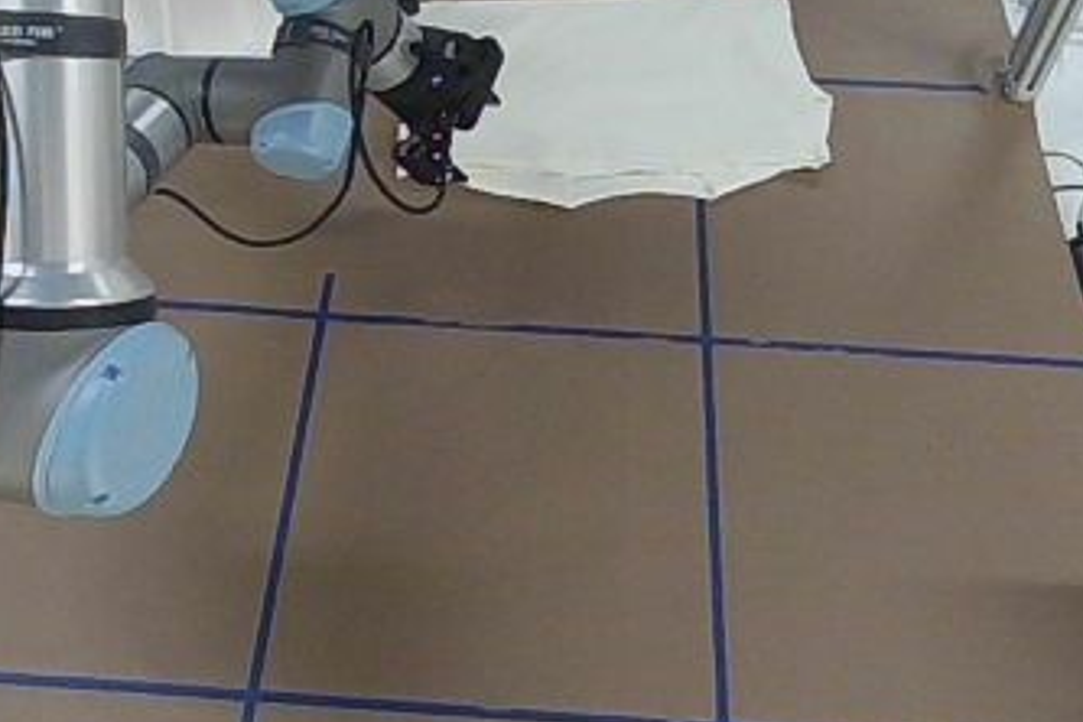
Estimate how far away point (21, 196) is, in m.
0.659
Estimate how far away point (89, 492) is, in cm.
67.5
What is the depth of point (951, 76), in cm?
146.2
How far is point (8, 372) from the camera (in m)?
0.665
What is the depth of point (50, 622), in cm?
105.6
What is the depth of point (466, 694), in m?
1.016
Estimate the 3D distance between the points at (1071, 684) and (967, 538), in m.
0.150
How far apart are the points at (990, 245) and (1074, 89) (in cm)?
43.6
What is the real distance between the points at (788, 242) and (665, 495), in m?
0.354
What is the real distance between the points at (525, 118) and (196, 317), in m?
0.452
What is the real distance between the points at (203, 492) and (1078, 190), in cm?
110.8
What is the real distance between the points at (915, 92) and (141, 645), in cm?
107.5
